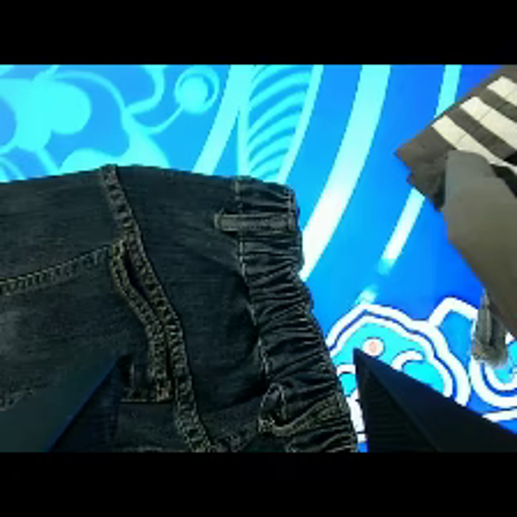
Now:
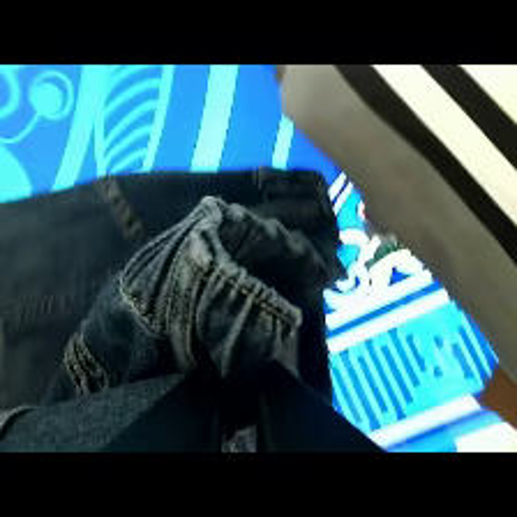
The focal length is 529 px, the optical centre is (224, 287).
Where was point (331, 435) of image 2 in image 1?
on the gripper
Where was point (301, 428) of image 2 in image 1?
on the gripper
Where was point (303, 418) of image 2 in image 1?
on the gripper
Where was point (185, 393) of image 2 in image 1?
on the gripper
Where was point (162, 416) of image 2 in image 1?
on the gripper
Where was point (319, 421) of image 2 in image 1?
on the gripper
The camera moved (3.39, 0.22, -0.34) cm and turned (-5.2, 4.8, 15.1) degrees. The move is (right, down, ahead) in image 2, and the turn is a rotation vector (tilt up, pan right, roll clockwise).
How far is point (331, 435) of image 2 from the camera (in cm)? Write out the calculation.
Same point in image 1: it moves with the camera, so can't triangulate
Depth by eye ≈ 10.8 cm
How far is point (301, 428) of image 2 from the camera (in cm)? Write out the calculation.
Same point in image 1: it moves with the camera, so can't triangulate
Depth by eye ≈ 11.1 cm
